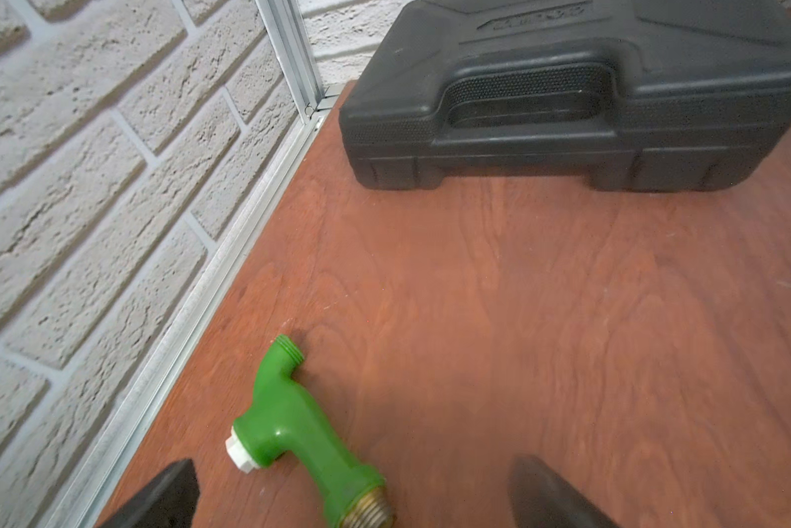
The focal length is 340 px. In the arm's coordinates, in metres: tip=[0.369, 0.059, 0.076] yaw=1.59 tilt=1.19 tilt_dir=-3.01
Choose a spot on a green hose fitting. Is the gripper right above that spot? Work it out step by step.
Green hose fitting: at (299, 436)
Going straight down, the gripper lands at: (398, 508)
Gap right in the picture ≈ -0.043 m
Gap up in the picture ≈ 0.028 m
Picture right, in the arm's axes = (cos(yaw), sin(yaw)) = (cos(1.59), sin(1.59)) = (-0.019, 1.000)
Picture up, in the arm's axes = (-sin(yaw), cos(yaw)) = (-1.000, -0.019)
Move = gap right × picture right + gap up × picture up = -0.043 × (-0.019, 1.000) + 0.028 × (-1.000, -0.019) = (-0.027, -0.044) m
New position = tip + move = (0.369, 0.059) + (-0.027, -0.044) = (0.342, 0.015) m
Length of the move = √((-0.027)² + (-0.044)²) = 0.052 m
Lined up (within 0.02 m)? 0.052 ≥ 0.02, so no
